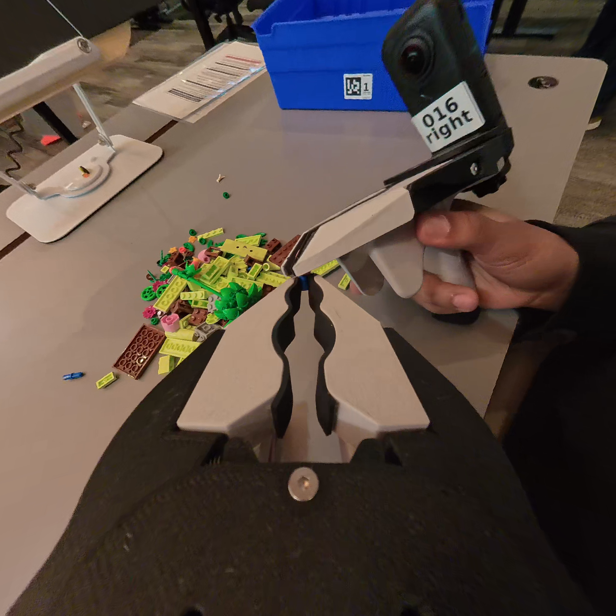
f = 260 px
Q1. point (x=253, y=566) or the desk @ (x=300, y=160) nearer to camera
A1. point (x=253, y=566)

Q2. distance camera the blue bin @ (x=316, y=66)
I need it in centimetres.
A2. roughly 35.6 cm

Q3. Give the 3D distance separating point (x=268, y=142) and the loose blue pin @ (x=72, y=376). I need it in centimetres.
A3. roughly 38.4 cm

